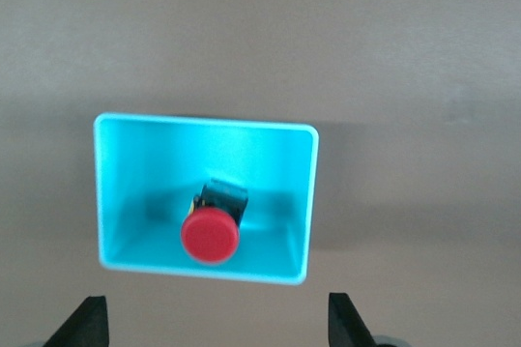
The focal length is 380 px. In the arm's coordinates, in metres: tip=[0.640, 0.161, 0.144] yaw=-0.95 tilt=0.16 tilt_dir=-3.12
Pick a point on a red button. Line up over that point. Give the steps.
Red button: pixel (209, 232)
Where the gripper would land: (242, 217)
Error right in the image ~ -0.019 m
Error up in the image ~ 0.000 m
Image right, in the arm's axes = (cos(yaw), sin(yaw)) = (cos(-0.95), sin(-0.95)) = (0.582, -0.813)
Image up, in the arm's axes = (-sin(yaw), cos(yaw)) = (0.813, 0.582)
Move = error right * image right + error up * image up = -0.019 * (0.582, -0.813) + 0.000 * (0.813, 0.582) = (-0.011, 0.015) m
Goal = tip + move = (0.640, 0.161) + (-0.011, 0.015) = (0.629, 0.176) m
Length of the move = sqrt((-0.011)**2 + 0.015**2) = 0.019 m
Lined up to begin with (within 0.02 m)? 0.019 < 0.02, so yes
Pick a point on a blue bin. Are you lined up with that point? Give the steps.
Blue bin: pixel (156, 161)
Where the gripper would land: (242, 217)
Error right in the image ~ -0.078 m
Error up in the image ~ 0.029 m
Image right, in the arm's axes = (cos(yaw), sin(yaw)) = (cos(-0.95), sin(-0.95)) = (0.582, -0.813)
Image up, in the arm's axes = (-sin(yaw), cos(yaw)) = (0.813, 0.582)
Move = error right * image right + error up * image up = -0.078 * (0.582, -0.813) + 0.029 * (0.813, 0.582) = (-0.022, 0.080) m
Goal = tip + move = (0.640, 0.161) + (-0.022, 0.080) = (0.618, 0.241) m
Length of the move = sqrt((-0.022)**2 + 0.080**2) = 0.083 m
Lined up (within 0.02 m)? 0.083 >= 0.02, so no
